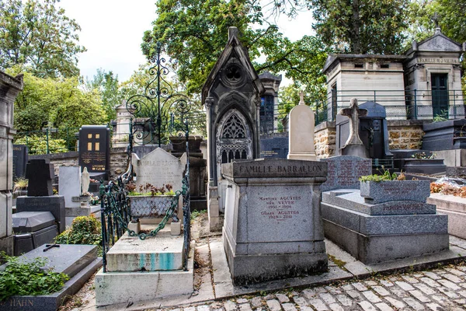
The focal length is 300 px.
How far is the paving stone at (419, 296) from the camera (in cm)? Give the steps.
Edges: (411, 290), (429, 302)
Physical size ≈ 22.2 cm
Size in pixels = √((429 - 411)² + (302 - 290)²) = 22 px
Depth = focal length · physical size / size in pixels = 300 · 22.2 / 22 = 302.7 cm
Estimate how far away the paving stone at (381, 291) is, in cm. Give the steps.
Edges: (371, 287), (389, 294)
Physical size ≈ 21.4 cm
Size in pixels = √((389 - 371)² + (294 - 287)²) = 19 px
Depth = focal length · physical size / size in pixels = 300 · 21.4 / 19 = 337.9 cm
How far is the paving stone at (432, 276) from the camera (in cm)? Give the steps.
Edges: (423, 271), (439, 279)
Physical size ≈ 21.7 cm
Size in pixels = √((439 - 423)² + (279 - 271)²) = 18 px
Depth = focal length · physical size / size in pixels = 300 · 21.7 / 18 = 361.7 cm
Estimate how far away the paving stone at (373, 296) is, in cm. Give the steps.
Edges: (364, 291), (378, 302)
Physical size ≈ 18.6 cm
Size in pixels = √((378 - 364)² + (302 - 291)²) = 18 px
Depth = focal length · physical size / size in pixels = 300 · 18.6 / 18 = 310.0 cm
